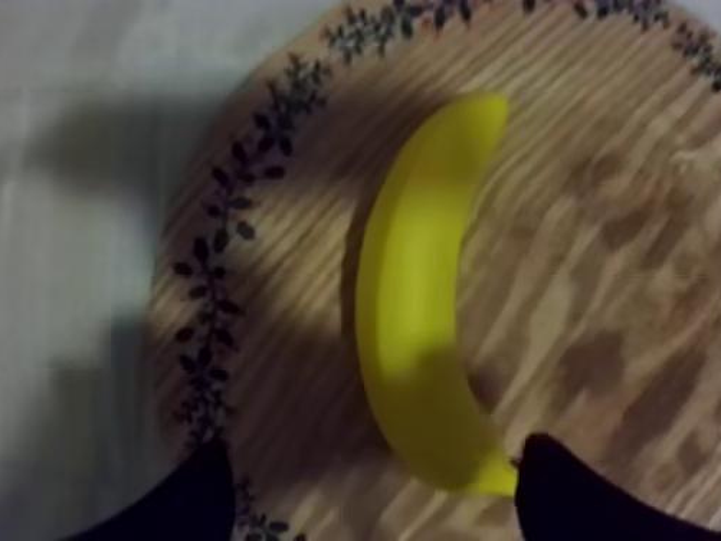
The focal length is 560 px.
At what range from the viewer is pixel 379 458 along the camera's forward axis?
0.23 m

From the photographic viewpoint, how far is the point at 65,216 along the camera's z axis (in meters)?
0.22

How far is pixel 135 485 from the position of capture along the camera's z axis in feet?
0.74

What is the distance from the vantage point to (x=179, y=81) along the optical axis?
0.22 metres

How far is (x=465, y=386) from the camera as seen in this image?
0.704 ft

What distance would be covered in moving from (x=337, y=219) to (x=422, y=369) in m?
0.07

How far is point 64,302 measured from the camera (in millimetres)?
223

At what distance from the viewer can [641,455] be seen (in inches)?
8.62

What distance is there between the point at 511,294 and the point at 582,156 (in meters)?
0.07

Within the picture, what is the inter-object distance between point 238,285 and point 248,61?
0.316ft

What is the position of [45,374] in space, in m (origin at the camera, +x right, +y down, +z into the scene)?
(-0.145, 0.048, 0.224)

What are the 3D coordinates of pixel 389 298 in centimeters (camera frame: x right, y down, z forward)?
(1.1, 1.0, 20.5)

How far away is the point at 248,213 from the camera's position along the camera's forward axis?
21.9cm

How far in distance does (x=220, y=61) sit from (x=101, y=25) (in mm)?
62

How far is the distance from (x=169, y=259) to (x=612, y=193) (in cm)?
18.6

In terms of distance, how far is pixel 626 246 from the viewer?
21.6 cm

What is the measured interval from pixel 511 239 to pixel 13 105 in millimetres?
232

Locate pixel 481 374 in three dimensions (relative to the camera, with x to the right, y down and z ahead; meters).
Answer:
(0.049, 0.042, 0.221)
